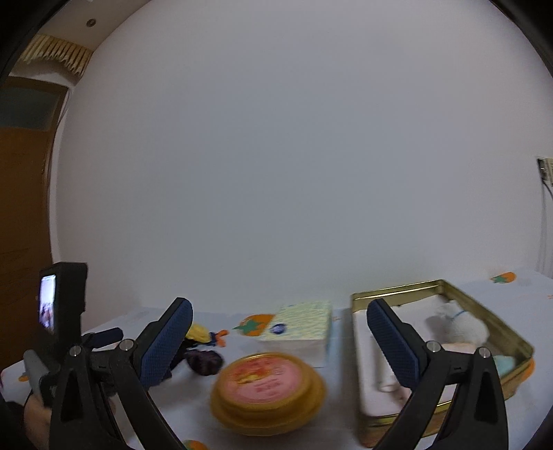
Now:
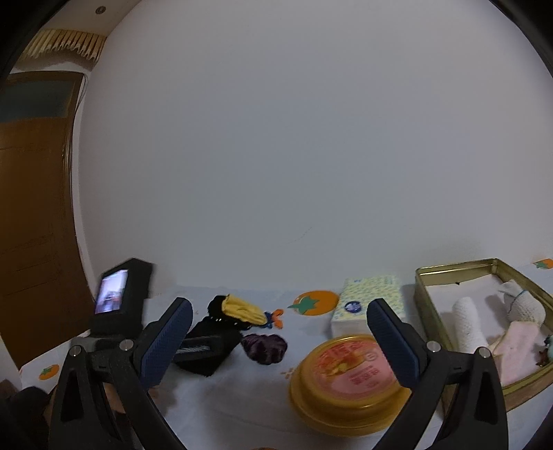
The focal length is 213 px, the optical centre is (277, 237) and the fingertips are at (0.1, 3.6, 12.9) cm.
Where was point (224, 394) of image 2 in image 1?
[166, 399]
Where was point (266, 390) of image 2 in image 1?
[199, 396]
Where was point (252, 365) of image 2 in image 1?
[192, 376]
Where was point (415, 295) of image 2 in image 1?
[348, 318]
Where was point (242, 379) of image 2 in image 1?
[182, 388]
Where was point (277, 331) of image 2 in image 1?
[216, 348]
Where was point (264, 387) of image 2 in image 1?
[198, 394]
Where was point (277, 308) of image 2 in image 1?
[222, 329]
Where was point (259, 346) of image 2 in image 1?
[196, 359]
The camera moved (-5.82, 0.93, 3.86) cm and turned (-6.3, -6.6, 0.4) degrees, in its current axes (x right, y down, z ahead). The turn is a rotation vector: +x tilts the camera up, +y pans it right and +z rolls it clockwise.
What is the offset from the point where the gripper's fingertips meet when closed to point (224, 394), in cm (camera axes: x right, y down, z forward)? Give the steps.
Match in image 1: (166, 399)
Lens distortion: too large to triangulate
Depth by eye ≈ 18.5 cm
Right of the camera ≈ -5.9 cm
Down from the camera ≈ 17.6 cm
From the fingertips = (right, down, depth) − fingertips = (-5.9, 17.6, 18.5) − (0.1, 3.6, 12.9) = (-6.0, 14.0, 5.6) cm
Would closing now pinch that exact spot? no
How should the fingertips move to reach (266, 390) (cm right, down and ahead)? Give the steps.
Match in image 1: (199, 396)
Lens distortion: too large to triangulate
Depth by eye ≈ 18.9 cm
Right of the camera ≈ -1.2 cm
Down from the camera ≈ 16.7 cm
From the fingertips = (right, down, depth) − fingertips = (-1.2, 16.7, 18.9) − (0.1, 3.6, 12.9) = (-1.3, 13.1, 6.0) cm
Would closing now pinch that exact spot? no
